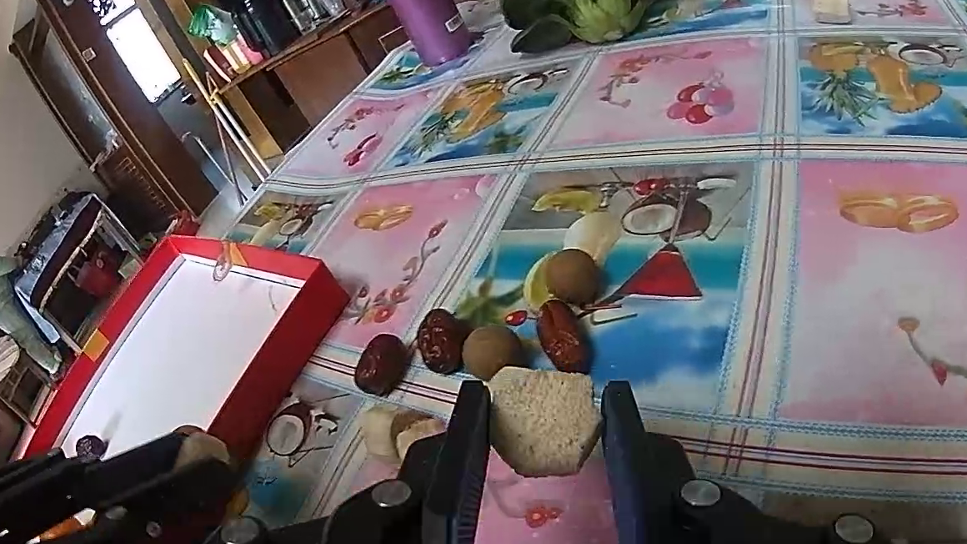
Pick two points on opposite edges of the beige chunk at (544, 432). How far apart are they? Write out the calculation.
Actual span ~ 2.5 cm
Endpoints: (544, 370), (544, 476)
Span in pixels = 476 - 370 = 106 px
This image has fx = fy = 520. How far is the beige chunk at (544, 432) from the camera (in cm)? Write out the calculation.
Distance from the camera = focal length * actual span / span in pixels = 520 * 2.5 / 106 = 12.3 cm
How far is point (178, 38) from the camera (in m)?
1.65
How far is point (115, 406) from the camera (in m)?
0.27
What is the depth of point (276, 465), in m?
0.20
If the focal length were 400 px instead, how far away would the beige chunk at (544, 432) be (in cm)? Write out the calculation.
Distance from the camera = focal length * actual span / span in pixels = 400 * 2.5 / 106 = 9.4 cm
